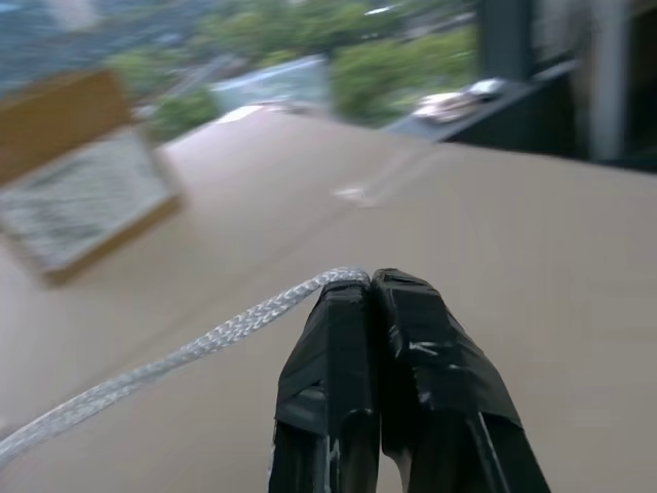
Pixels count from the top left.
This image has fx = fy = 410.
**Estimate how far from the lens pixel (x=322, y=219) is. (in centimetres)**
I'd say 27.5 centimetres.

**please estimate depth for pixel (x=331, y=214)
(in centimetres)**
27.9 centimetres.

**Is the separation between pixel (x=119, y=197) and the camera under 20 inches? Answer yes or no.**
yes

